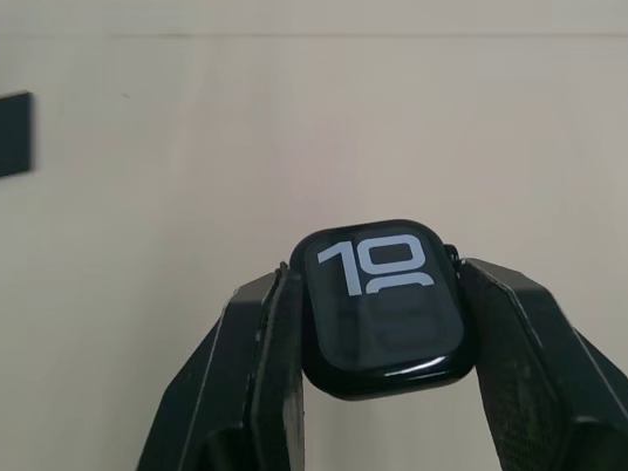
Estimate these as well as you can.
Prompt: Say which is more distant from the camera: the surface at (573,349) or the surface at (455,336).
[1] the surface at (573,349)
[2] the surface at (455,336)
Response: 2

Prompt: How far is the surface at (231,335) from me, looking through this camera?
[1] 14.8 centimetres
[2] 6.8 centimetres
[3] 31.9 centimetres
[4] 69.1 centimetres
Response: 2

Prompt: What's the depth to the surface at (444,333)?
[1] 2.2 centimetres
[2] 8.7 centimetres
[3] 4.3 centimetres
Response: 2

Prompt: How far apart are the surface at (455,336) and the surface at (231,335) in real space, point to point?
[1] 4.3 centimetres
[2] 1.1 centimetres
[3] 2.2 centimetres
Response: 1

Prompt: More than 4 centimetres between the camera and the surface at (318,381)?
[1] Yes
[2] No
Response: 1

